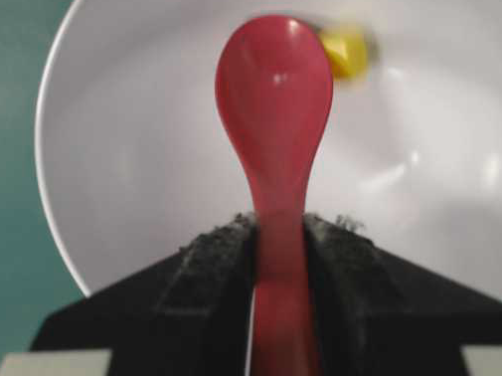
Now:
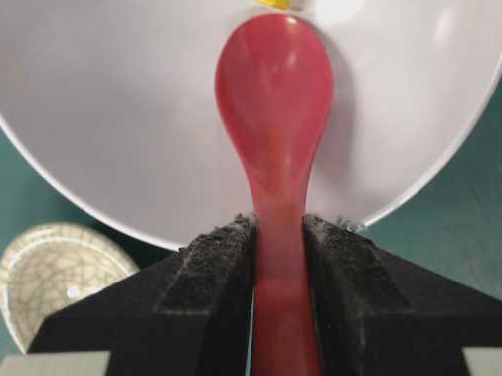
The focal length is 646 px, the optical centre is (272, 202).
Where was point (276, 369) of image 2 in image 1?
moved
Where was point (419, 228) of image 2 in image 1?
hidden
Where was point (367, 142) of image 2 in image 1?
hidden
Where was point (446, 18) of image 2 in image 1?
[486, 182]
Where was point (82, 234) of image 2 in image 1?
out of view
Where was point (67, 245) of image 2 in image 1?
out of view
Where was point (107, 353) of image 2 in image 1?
on the gripper
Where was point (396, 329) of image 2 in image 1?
on the gripper
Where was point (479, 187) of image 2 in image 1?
out of view
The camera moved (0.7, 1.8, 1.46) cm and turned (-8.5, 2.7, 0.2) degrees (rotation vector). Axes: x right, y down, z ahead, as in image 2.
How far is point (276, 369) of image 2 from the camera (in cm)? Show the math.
Same point in image 1: it moved, so can't triangulate
Depth ≈ 13.6 cm
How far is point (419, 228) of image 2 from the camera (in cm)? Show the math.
Same point in image 1: hidden, so can't triangulate
Depth ≈ 26.0 cm
